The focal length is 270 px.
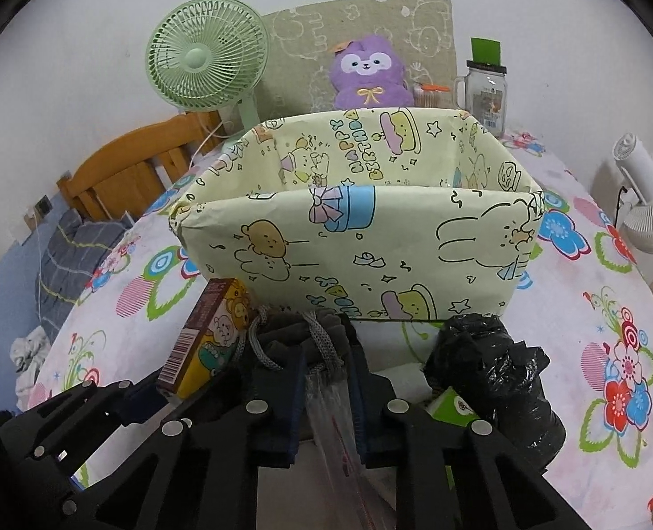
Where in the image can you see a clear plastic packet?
(332, 407)

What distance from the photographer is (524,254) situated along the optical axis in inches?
4.42

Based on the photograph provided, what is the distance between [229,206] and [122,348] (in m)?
0.194

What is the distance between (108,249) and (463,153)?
962mm

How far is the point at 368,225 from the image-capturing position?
116mm

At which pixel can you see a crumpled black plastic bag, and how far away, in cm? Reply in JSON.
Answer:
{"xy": [491, 380], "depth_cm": 9.8}

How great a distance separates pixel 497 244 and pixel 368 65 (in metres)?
0.438

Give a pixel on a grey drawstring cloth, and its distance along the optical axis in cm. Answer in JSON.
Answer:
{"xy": [292, 336], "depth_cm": 13.5}

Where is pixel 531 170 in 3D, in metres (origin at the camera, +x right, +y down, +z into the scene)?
(0.291, -0.142, 0.293)

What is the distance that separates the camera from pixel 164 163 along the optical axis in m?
0.670

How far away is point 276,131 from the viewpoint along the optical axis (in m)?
0.233

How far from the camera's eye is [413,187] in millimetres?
104

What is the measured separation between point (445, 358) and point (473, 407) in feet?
0.102

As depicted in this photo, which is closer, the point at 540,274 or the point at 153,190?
the point at 540,274

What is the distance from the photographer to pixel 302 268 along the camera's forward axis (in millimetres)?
142

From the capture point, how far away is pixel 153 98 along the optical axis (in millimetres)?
538

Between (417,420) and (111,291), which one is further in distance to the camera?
(111,291)

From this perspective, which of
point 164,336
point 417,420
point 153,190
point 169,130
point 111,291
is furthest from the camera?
point 153,190

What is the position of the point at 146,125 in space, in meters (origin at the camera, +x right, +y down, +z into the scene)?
(-0.519, -0.420, 0.593)

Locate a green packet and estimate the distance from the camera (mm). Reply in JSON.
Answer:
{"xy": [452, 407], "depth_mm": 99}

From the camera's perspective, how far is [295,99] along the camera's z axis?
0.538 m
